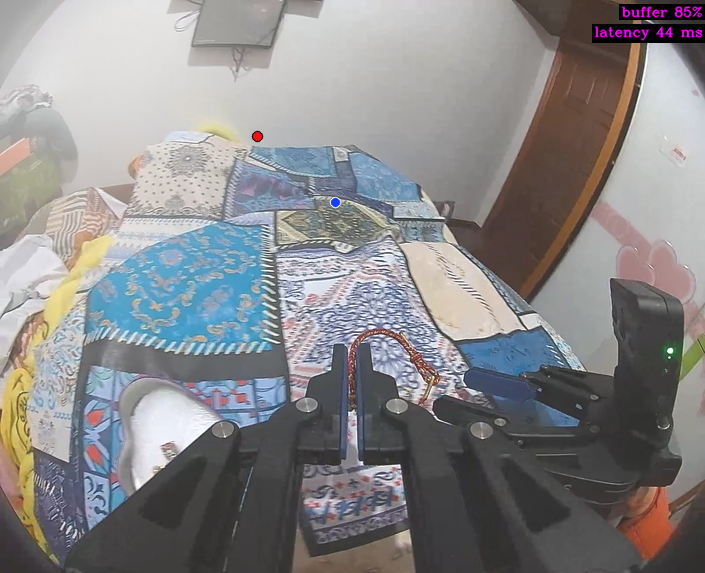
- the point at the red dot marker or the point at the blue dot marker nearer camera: the point at the blue dot marker
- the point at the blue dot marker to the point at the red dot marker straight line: 104.2 centimeters
